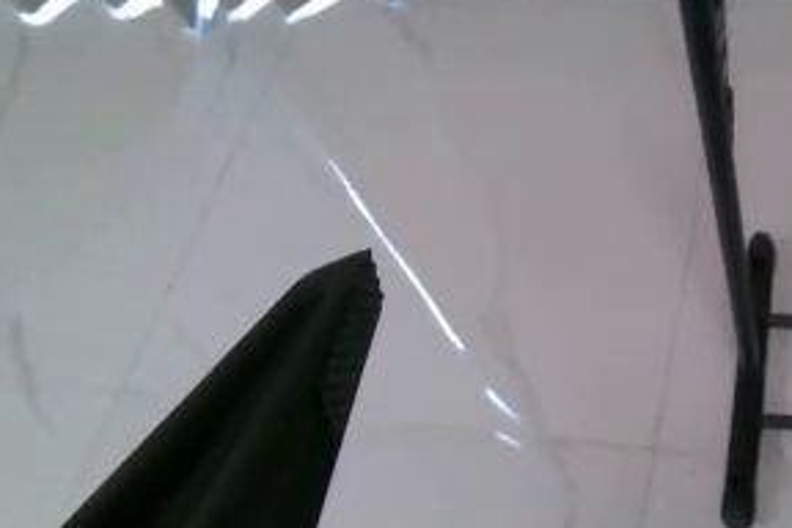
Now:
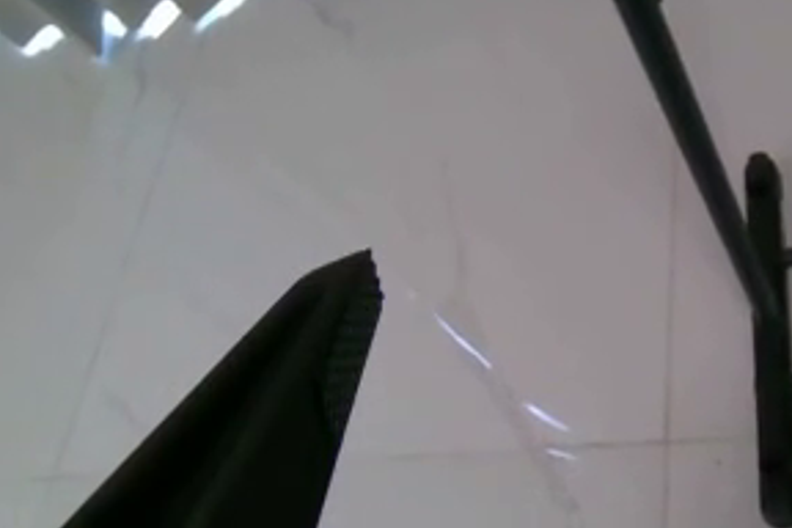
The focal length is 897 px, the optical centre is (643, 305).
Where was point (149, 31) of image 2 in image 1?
[242, 14]
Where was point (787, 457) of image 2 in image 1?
[749, 478]
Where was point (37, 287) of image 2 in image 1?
[117, 224]
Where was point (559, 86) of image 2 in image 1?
[605, 140]
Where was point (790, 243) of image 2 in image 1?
[775, 309]
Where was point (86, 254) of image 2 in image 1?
[166, 203]
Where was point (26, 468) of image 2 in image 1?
[96, 381]
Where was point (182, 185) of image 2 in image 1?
[262, 159]
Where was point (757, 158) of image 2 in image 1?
[760, 236]
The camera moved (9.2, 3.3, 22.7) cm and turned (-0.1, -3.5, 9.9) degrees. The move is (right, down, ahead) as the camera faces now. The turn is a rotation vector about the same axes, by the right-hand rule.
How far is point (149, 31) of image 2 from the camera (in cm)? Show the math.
In image 1: (242, 14)
Lens distortion: small
Corrected for the turn = (242, 14) rotated by (0.1, 3.5, -9.9) degrees = (263, 87)
Parallax in x = 263 - 149 = 114 px
Pixels from centre = 263 - 643 = -380 px
Depth = (focal length · move right - pixels from centre · move ahead) / parallax = (897 · 9.2 - (-380) · 22.7) / 114 = (8252.4 - (-8626)) / 114 = 16878.4 / 114 = 148.1 cm
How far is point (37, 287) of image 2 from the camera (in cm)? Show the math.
In image 1: (117, 224)
Lens distortion: too large to triangulate
Depth by eye ≈ 126.5 cm
